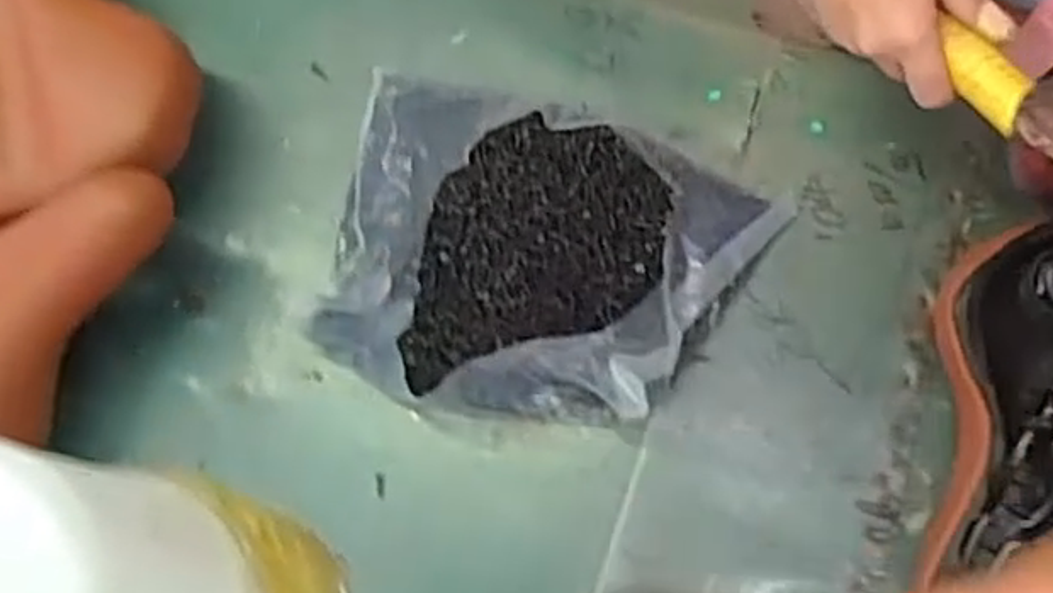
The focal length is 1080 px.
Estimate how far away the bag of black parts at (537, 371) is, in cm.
68.8
